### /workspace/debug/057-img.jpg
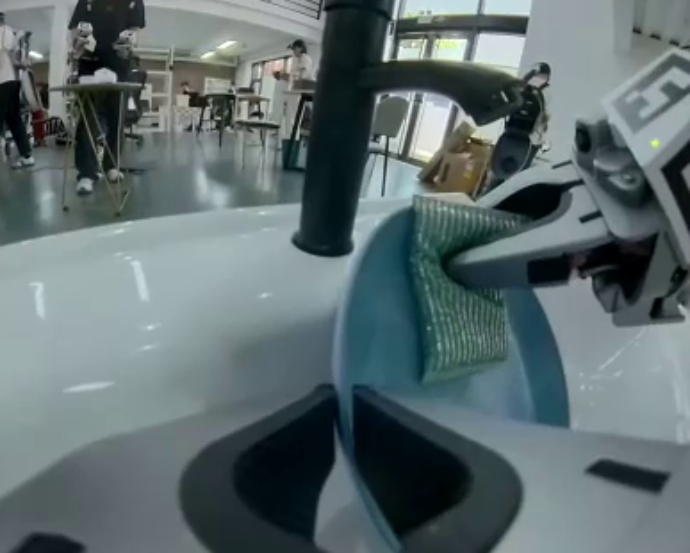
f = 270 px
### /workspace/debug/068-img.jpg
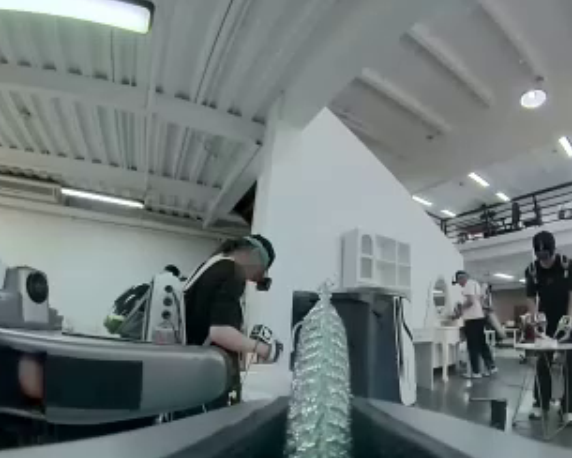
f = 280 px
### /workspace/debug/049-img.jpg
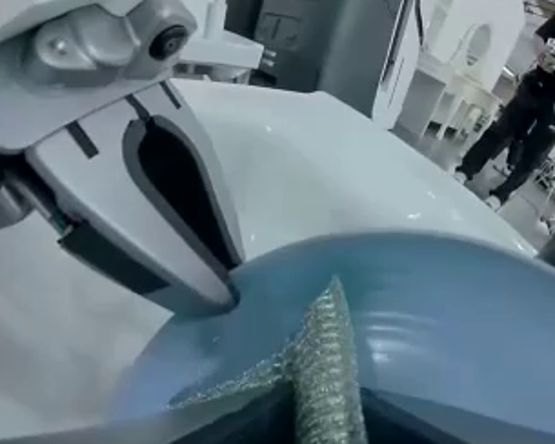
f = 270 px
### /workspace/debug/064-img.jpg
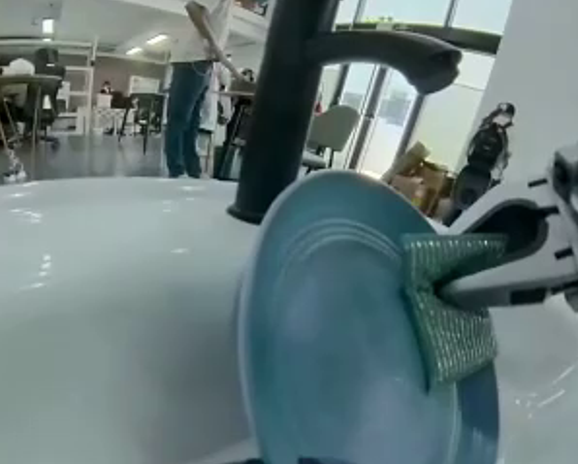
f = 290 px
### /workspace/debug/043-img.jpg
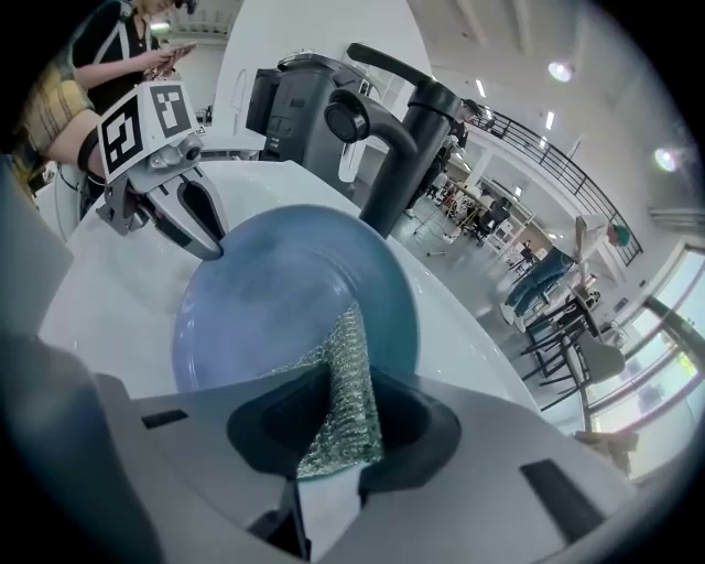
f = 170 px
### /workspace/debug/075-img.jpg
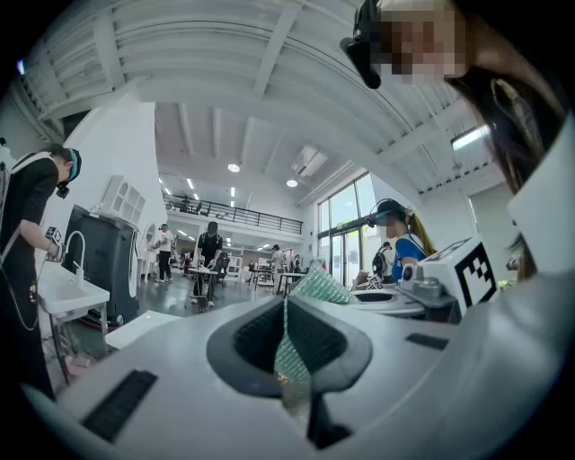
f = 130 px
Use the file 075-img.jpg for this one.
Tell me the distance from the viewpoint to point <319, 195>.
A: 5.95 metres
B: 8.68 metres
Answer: A: 5.95 metres
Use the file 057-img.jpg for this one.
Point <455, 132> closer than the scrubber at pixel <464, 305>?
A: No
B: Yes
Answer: A: No
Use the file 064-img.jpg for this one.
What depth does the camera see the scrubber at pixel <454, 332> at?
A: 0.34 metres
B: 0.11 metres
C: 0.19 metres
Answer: C: 0.19 metres
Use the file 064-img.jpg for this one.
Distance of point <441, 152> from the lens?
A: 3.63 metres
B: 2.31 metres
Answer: A: 3.63 metres
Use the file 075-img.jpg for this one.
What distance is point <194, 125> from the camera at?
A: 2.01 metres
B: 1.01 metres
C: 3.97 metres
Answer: C: 3.97 metres
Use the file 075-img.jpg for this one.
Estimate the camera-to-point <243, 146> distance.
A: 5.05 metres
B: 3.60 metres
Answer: A: 5.05 metres
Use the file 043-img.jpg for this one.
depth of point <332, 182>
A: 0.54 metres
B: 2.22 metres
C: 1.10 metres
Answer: C: 1.10 metres
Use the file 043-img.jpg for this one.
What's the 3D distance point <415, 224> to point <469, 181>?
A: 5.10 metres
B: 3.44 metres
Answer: B: 3.44 metres
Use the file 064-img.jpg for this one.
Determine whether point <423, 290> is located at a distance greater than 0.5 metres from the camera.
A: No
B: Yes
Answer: A: No
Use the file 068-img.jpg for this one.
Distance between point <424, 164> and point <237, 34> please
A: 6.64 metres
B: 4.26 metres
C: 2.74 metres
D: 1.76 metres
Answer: A: 6.64 metres
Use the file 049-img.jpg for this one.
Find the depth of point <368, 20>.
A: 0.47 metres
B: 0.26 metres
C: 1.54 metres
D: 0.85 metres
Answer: D: 0.85 metres
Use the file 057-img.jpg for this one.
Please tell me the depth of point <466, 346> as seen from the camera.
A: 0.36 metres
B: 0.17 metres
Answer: B: 0.17 metres
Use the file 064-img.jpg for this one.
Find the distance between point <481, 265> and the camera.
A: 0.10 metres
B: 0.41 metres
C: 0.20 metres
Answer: C: 0.20 metres
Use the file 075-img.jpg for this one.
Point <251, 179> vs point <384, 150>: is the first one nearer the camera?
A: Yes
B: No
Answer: B: No
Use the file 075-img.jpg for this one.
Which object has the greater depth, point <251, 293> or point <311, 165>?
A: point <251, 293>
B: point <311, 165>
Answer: B: point <311, 165>
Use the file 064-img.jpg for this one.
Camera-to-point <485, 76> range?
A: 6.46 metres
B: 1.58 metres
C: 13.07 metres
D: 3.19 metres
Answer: D: 3.19 metres
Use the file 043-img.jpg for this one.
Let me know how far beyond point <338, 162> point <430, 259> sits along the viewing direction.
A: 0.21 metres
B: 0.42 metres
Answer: B: 0.42 metres
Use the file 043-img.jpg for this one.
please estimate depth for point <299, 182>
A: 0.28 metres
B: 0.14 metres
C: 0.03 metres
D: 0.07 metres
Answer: A: 0.28 metres
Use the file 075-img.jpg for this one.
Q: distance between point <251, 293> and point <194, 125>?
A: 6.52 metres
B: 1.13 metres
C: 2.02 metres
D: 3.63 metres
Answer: A: 6.52 metres
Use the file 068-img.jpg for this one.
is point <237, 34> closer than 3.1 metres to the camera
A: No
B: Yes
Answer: B: Yes
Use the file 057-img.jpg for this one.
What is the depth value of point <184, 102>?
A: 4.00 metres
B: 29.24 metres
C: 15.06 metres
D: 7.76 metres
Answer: A: 4.00 metres
